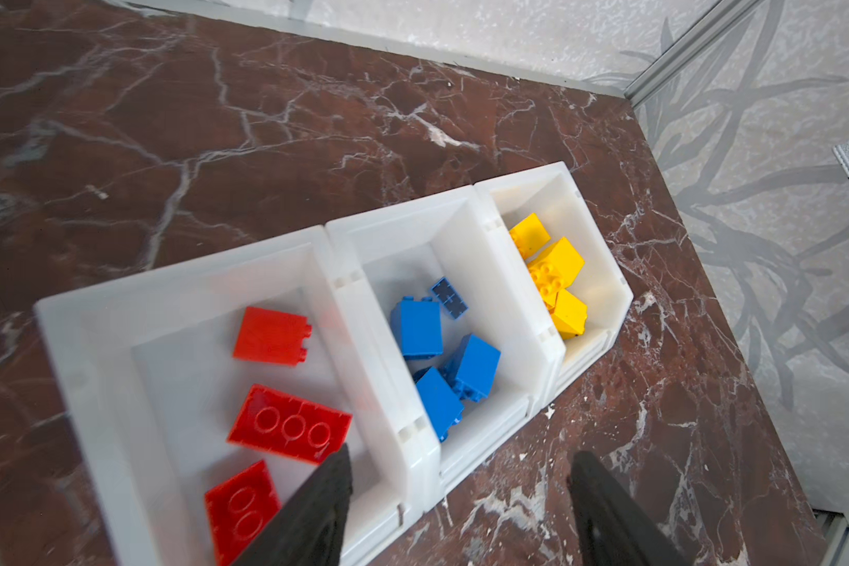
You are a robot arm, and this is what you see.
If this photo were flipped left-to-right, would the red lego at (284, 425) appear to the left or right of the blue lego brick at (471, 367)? Right.
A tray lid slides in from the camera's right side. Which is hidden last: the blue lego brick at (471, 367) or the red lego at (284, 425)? The red lego.
